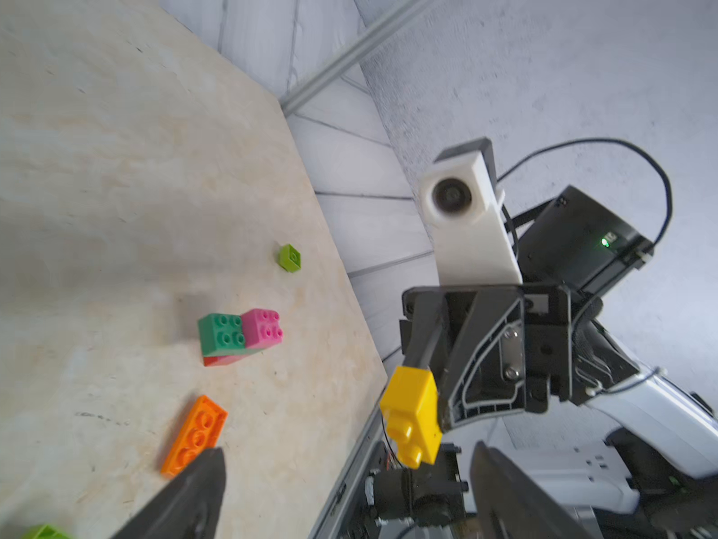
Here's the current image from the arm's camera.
Prompt: After mirroring the image horizontally, which of the two has the smaller x coordinate, the pink brick at 260,320 or the yellow lego brick at 410,399?
Response: The yellow lego brick.

Prompt: Moving at the same steady speed straight from the camera, which could the gripper reach first, the green brick at 221,335 or the yellow lego brick at 410,399?
Response: The yellow lego brick.

Prompt: Counting sideways only, which of the pink brick at 260,320 or the yellow lego brick at 410,399 sits farther from the left side of the frame?
Response: The yellow lego brick.

Prompt: First claim: the pink brick at 260,320 is closer to the camera than the yellow lego brick at 410,399. Second claim: the yellow lego brick at 410,399 is closer to the camera than the pink brick at 260,320. Which should be accepted, the second claim or the first claim?
Response: The second claim.

